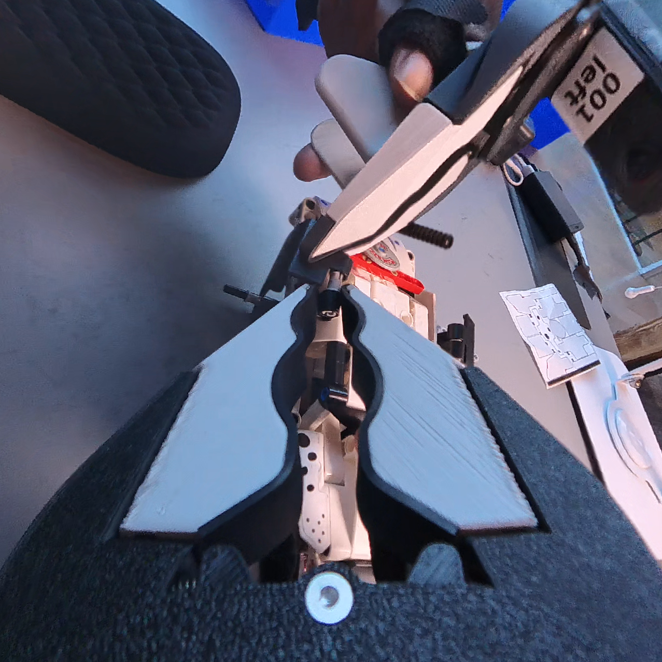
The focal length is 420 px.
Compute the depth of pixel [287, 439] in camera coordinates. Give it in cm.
7.8 cm or so.
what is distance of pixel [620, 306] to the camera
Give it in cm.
Somewhere near 288.8 cm.
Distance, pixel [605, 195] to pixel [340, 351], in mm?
It comes to 4946 mm.
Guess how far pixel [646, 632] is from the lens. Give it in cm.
Roughly 5.2 cm.
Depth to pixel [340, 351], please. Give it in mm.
Depth: 152 mm.
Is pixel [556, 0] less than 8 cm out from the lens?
no
